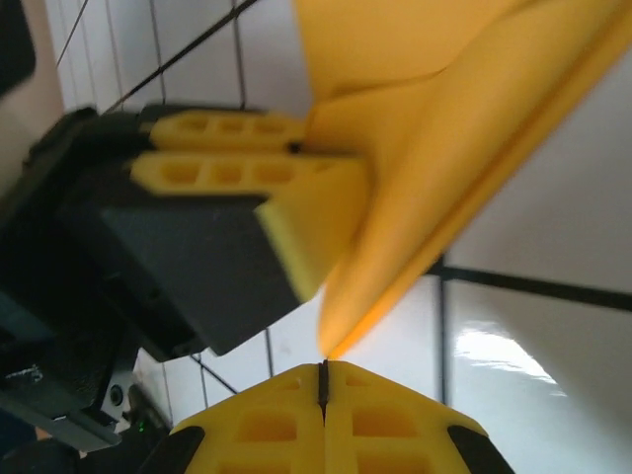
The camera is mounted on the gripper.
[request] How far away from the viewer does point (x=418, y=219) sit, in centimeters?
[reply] ~10.0 centimeters
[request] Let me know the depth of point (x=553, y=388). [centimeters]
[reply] ~9.0 centimeters
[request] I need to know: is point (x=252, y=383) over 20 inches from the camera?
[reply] nope
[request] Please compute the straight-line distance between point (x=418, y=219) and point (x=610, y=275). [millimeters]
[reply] ~42 millimeters
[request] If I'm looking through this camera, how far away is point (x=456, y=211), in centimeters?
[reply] ~9.7 centimeters
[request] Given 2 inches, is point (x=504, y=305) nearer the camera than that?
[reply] nope
